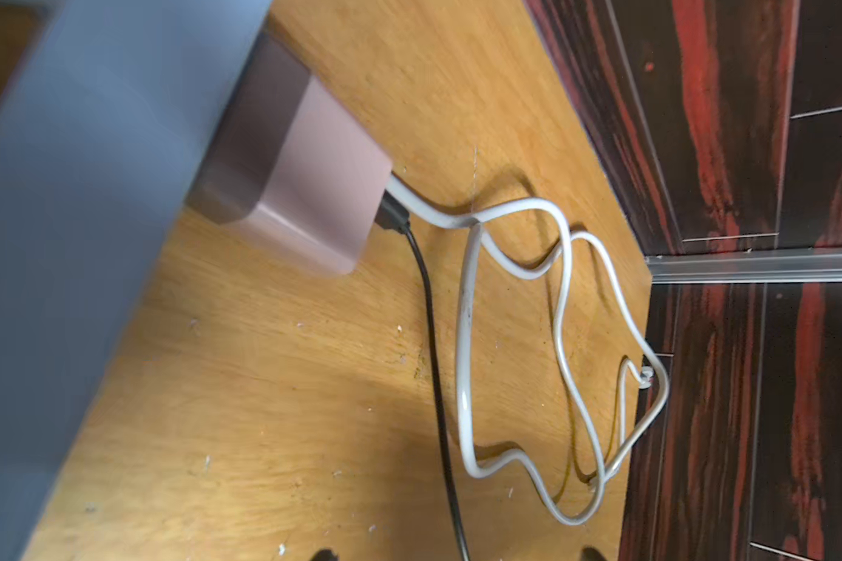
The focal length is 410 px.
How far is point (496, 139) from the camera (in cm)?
26.1
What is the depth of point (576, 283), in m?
0.383
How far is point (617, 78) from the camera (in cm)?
33.6
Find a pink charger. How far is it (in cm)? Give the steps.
Position in the image: (305, 175)
Opposite edges: (222, 118), (384, 193)
Size in pixels = √((384 − 222)² + (193 − 118)²) = 179 px
Physical size ≈ 4.7 cm
Depth = focal length × physical size / size in pixels = 410 × 4.7 / 179 = 10.8 cm
